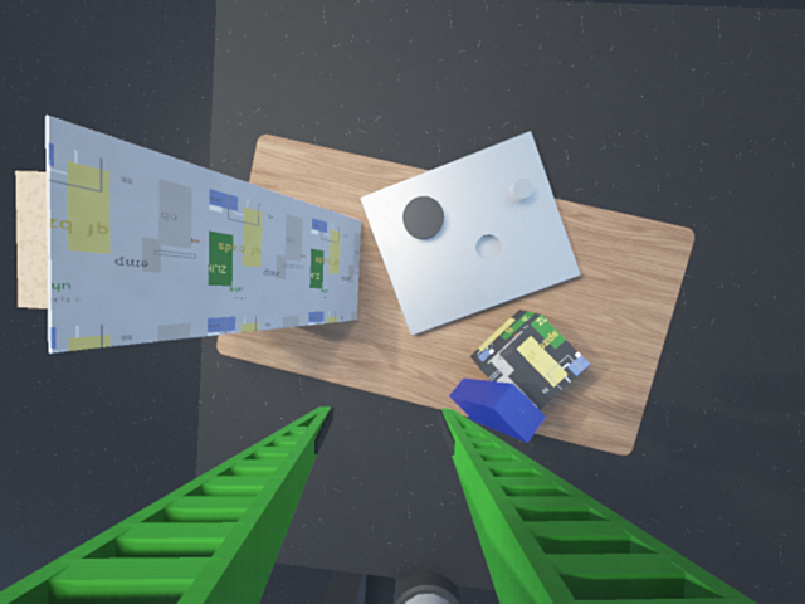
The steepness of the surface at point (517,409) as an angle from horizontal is 21°.
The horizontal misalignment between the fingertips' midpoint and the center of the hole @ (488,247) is 13.9 cm.
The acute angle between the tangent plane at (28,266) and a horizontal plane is 0°.
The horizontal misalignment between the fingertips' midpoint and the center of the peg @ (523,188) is 20.8 cm.
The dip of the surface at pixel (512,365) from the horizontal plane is 0°.
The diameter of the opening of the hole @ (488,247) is 3.0 cm.
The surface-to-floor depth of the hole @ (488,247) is 1.2 cm.
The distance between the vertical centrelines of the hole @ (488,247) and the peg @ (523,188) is 7.1 cm.
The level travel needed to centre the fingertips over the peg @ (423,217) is 13.5 cm.
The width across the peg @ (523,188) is 2.2 cm.
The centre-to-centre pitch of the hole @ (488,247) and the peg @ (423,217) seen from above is 8.4 cm.
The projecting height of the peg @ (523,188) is 1.4 cm.
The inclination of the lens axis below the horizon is 86°.
